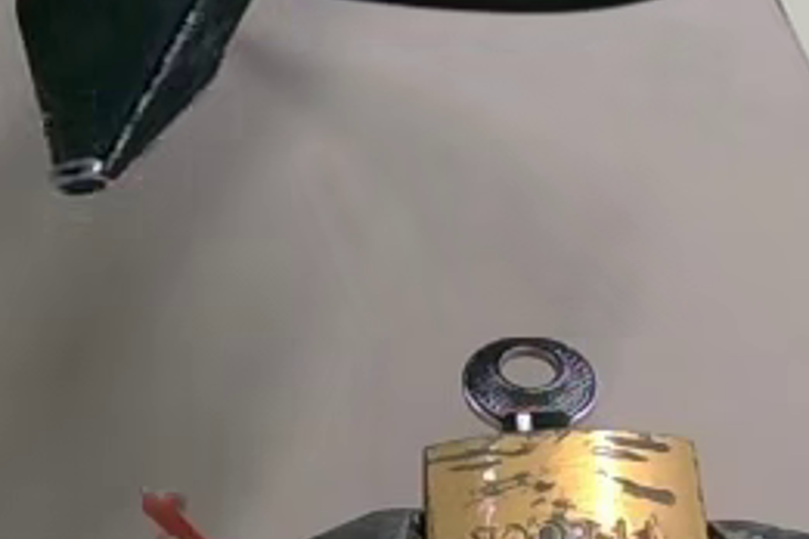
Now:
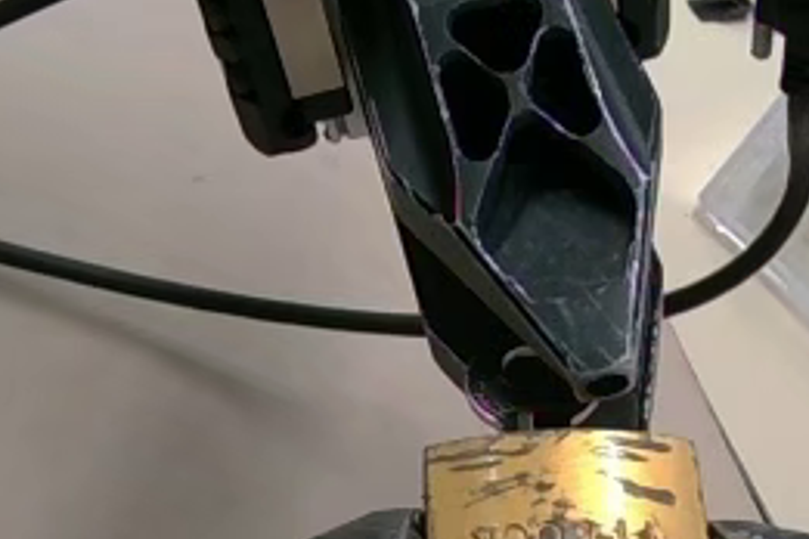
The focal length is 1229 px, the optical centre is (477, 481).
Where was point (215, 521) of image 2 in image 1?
[306, 316]
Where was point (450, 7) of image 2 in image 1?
out of view
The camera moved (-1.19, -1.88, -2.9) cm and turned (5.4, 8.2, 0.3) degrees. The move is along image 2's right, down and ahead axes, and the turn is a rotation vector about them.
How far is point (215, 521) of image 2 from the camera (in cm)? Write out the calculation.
In image 1: (306, 316)
Lens distortion: small
Without the rotation = (306, 316) rotated by (-5.4, -8.2, -0.3) degrees = (123, 431)
Disparity in x = 123 - 215 = -92 px
Pixels from centre = 123 - 477 = -354 px
Depth = (focal length * move right - pixels from centre * move ahead) / disparity = (1229 * (-1.19) - (-354) * (-2.9)) / (-92) = (-1462.51 - 1026.6) / (-92) = -2489.11 / (-92) = 27.1 cm
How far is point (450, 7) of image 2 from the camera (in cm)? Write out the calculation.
In image 1: out of view, so can't triangulate
Depth by eye ≈ 12.6 cm
